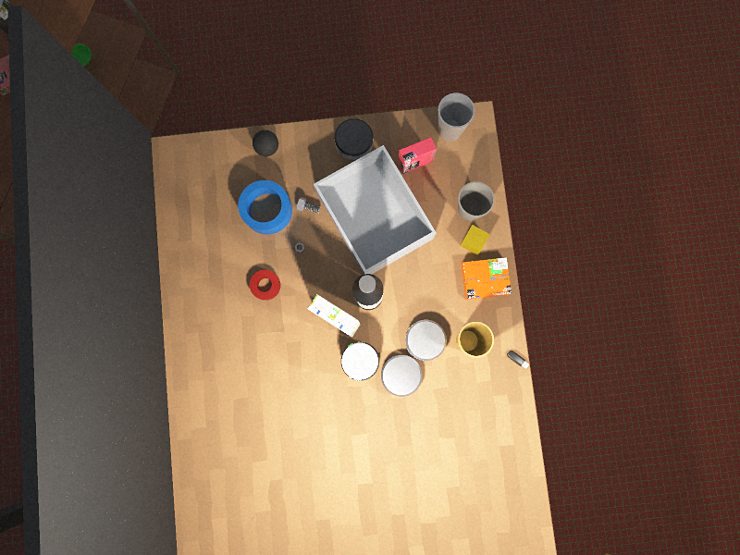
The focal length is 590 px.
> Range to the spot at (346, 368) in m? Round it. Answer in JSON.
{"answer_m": 1.1}
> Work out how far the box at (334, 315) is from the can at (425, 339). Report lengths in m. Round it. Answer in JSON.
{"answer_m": 0.2}
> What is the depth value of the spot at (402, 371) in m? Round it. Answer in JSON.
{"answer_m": 1.2}
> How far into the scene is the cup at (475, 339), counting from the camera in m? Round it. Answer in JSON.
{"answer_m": 1.3}
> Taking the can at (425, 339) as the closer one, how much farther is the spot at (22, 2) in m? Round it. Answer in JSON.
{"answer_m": 0.4}
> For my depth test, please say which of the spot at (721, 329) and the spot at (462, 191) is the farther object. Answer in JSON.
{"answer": "spot at (721, 329)"}
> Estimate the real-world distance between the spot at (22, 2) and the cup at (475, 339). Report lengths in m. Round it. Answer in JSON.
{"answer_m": 1.5}
